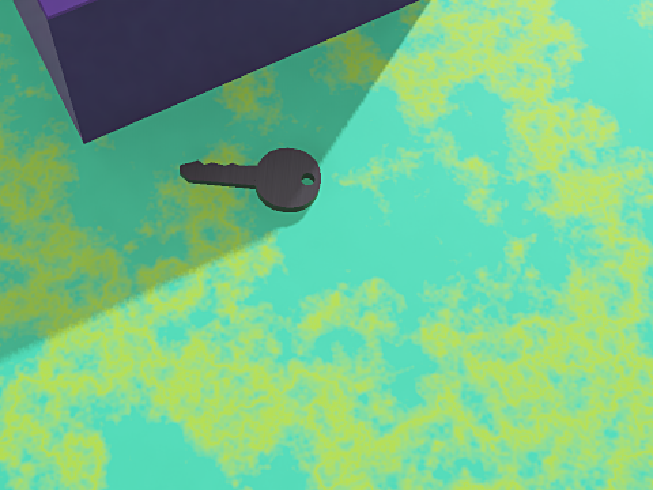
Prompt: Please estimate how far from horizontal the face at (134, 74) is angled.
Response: 90 deg

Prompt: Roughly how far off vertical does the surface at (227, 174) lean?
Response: 89 deg

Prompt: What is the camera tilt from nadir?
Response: 23 deg

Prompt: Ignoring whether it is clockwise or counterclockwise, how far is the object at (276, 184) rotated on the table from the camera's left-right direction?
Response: 13 deg

